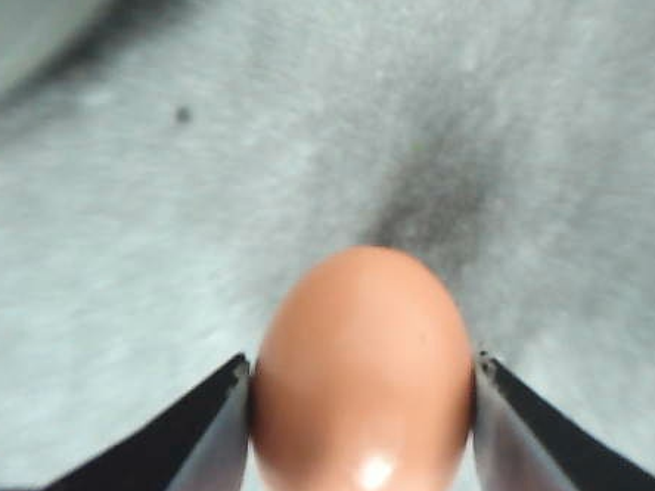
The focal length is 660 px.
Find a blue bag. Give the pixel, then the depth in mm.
No blue bag visible
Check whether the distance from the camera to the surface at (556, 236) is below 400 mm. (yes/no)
Yes
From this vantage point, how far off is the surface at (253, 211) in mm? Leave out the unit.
163
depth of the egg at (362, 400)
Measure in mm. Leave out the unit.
106
